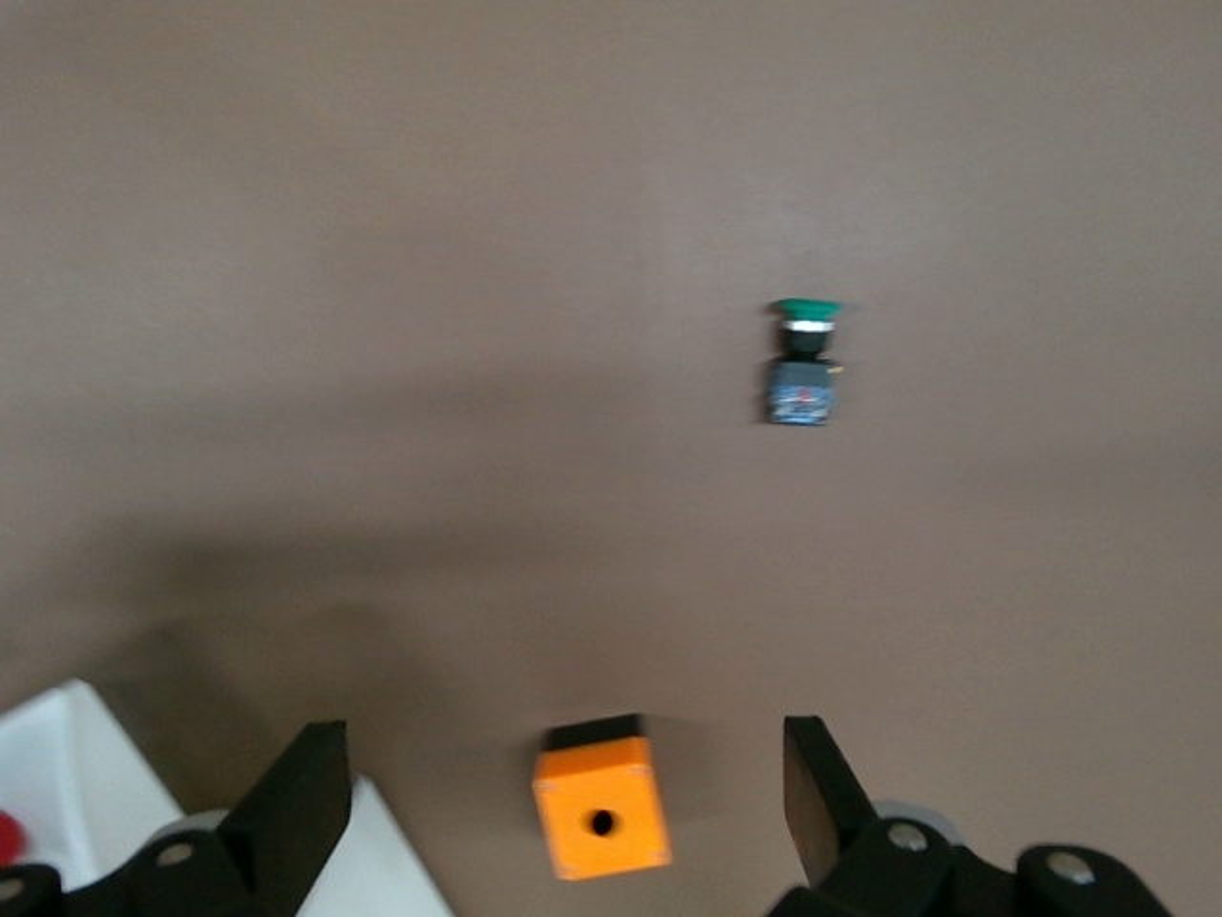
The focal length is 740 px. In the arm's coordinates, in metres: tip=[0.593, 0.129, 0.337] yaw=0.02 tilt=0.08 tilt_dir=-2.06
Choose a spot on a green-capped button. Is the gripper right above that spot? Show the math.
Green-capped button: at (804, 365)
Going straight down, the gripper lands at: (613, 457)
Error right in the picture: about 0.121 m
Error up in the picture: about 0.062 m
Picture right, in the arm's axes = (cos(yaw), sin(yaw)) = (cos(0.02), sin(0.02)) = (1.000, 0.020)
Picture up, in the arm's axes = (-sin(yaw), cos(yaw)) = (-0.020, 1.000)
Move = error right * picture right + error up * picture up = 0.121 * (1.000, 0.020) + 0.062 * (-0.020, 1.000) = (0.120, 0.064) m
New position = tip + move = (0.593, 0.129) + (0.120, 0.064) = (0.713, 0.193) m
Length of the move = sqrt(0.120^2 + 0.064^2) = 0.136 m
Lined up (within 0.02 m)? 0.136 >= 0.02, so no
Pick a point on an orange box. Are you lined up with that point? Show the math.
Orange box: at (602, 818)
Going straight down, the gripper lands at: (613, 457)
Error right in the picture: about -0.010 m
Error up in the picture: about -0.239 m
Picture right, in the arm's axes = (cos(yaw), sin(yaw)) = (cos(0.02), sin(0.02)) = (1.000, 0.020)
Picture up, in the arm's axes = (-sin(yaw), cos(yaw)) = (-0.020, 1.000)
Move = error right * picture right + error up * picture up = -0.010 * (1.000, 0.020) + (-0.239) * (-0.020, 1.000) = (-0.005, -0.239) m
New position = tip + move = (0.593, 0.129) + (-0.005, -0.239) = (0.588, -0.110) m
Length of the move = sqrt((-0.005)^2 + (-0.239)^2) = 0.239 m
Lined up (within 0.02 m)? 0.239 >= 0.02, so no
